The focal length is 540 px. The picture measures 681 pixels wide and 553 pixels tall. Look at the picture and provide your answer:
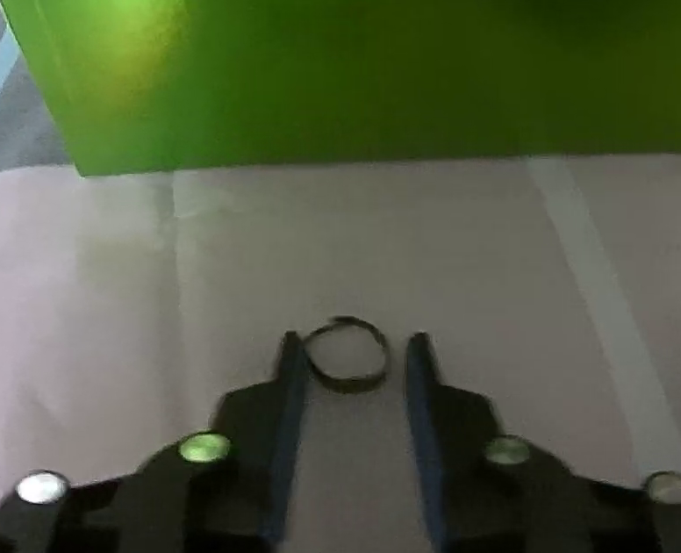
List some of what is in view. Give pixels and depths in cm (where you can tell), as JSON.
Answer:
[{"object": "green box", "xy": [423, 59], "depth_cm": 12.9}, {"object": "thin dark ring", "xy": [347, 354]}]

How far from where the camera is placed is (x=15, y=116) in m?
0.17

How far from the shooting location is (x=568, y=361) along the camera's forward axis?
136mm

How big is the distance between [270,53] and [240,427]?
8.8 cm

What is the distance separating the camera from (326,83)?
13.5cm

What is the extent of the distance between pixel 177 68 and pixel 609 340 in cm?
13.8

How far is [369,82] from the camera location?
0.444 feet

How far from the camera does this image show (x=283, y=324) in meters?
0.14

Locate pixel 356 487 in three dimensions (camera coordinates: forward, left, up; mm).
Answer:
(120, -4, -50)

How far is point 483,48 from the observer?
12.7 centimetres

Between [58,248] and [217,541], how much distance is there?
0.11 m

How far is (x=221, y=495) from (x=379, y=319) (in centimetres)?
7.4

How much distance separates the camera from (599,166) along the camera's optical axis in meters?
0.17

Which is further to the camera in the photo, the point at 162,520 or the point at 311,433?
the point at 311,433

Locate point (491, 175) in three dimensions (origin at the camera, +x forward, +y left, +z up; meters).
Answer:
(0.166, -0.049, 0.032)

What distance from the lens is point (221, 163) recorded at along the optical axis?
15.9 cm

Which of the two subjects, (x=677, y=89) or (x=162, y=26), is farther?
(x=677, y=89)

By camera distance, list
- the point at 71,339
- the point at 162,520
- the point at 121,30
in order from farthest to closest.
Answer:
1. the point at 71,339
2. the point at 121,30
3. the point at 162,520
